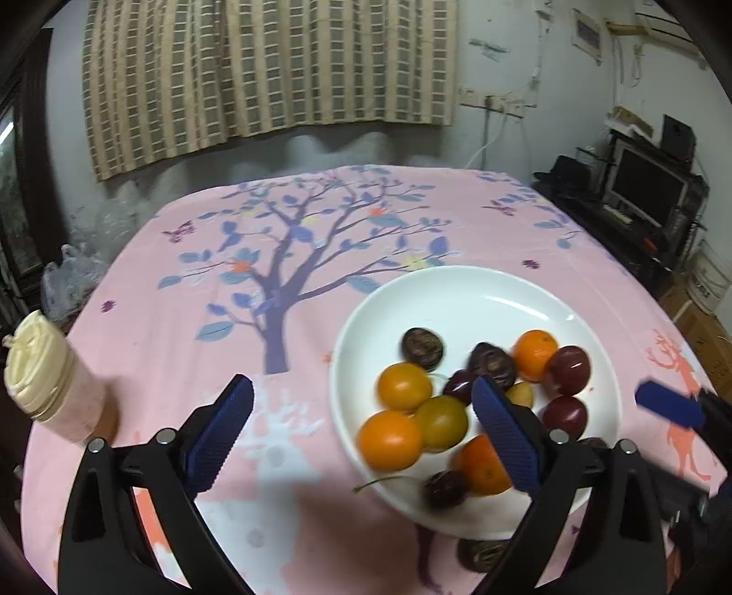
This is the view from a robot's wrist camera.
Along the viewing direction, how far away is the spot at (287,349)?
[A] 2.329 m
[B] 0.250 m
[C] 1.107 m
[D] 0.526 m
B
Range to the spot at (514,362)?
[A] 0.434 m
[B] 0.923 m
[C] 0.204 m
C
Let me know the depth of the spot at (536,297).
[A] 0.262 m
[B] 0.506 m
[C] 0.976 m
A
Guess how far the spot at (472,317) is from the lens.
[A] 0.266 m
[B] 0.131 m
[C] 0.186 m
A
